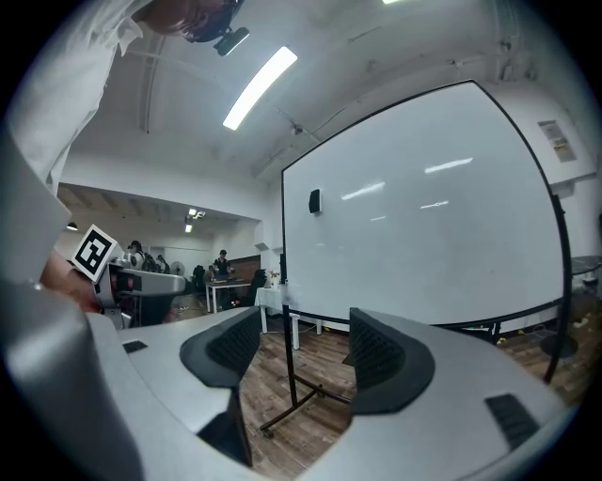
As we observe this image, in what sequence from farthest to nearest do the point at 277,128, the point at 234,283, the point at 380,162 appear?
the point at 234,283
the point at 277,128
the point at 380,162

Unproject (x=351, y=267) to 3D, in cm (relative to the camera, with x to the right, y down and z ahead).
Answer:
(19.2, 10.8, 54.2)

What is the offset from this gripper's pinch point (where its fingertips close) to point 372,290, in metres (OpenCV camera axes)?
(0.264, 0.133, 0.369)

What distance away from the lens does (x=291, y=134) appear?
2134 millimetres

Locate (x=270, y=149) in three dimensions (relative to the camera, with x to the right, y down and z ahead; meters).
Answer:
(-0.636, -1.777, 2.488)

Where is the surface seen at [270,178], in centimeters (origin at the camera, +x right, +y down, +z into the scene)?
(-75.2, -144.4, 310.6)

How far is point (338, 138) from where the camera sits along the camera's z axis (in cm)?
63.7

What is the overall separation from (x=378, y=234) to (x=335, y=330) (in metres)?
2.052

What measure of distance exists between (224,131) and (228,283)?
325.3 centimetres

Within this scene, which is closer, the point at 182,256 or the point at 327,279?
the point at 327,279

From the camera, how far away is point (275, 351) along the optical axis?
5.005ft

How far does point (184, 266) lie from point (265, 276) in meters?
4.835

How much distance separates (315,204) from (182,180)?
2.811 metres

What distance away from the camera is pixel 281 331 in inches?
84.14

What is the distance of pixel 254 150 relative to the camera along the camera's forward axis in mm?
2475

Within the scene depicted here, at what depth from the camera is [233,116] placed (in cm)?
133.6

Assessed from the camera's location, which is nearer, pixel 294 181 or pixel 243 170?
pixel 294 181

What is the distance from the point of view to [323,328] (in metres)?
2.087

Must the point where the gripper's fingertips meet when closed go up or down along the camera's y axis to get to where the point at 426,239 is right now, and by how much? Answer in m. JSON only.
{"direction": "up", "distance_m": 0.056}

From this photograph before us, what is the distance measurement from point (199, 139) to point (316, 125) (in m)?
2.108

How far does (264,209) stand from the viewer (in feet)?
10.408

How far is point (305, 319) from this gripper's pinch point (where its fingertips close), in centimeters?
258.9

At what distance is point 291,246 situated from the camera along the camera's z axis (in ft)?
2.570

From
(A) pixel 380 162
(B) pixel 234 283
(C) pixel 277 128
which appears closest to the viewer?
(A) pixel 380 162

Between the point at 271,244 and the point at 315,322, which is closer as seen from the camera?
the point at 315,322

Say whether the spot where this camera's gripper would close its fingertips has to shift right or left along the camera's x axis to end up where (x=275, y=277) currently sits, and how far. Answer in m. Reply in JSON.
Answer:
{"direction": "left", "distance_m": 0.415}

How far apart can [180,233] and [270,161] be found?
5172 mm
